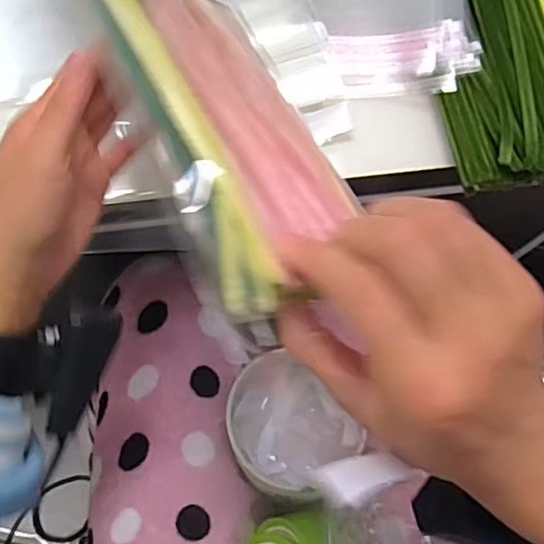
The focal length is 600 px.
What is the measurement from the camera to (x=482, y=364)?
7.60 inches

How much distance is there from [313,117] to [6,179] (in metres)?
0.226

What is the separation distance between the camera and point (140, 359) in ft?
1.516

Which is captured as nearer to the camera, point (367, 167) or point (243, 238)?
point (243, 238)

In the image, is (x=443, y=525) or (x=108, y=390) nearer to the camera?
(x=443, y=525)

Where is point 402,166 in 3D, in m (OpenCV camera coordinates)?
(0.092, -0.076, 0.433)

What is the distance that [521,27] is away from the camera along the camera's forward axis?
44.4 centimetres

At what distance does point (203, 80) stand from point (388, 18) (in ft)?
0.815

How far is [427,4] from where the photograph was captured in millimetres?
451

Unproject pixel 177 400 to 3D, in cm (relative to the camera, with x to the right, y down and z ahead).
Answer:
(-7.3, 9.9, 46.0)

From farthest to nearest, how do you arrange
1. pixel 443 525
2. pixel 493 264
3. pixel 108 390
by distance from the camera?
pixel 108 390, pixel 443 525, pixel 493 264

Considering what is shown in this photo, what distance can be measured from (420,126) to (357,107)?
1.83 inches

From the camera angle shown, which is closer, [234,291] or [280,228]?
[234,291]

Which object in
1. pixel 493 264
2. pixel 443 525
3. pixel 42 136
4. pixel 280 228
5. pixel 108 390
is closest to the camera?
pixel 493 264

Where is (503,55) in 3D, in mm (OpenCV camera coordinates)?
(164, -155, 438)

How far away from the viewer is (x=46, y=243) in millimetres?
279

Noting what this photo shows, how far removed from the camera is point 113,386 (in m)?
0.472

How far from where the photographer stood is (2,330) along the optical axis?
0.923 feet

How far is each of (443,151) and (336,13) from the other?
0.134 m

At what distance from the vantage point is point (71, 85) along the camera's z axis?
0.268m

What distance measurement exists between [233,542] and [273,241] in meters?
0.301

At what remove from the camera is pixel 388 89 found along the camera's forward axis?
0.439 metres

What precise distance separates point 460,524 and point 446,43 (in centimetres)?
31.9
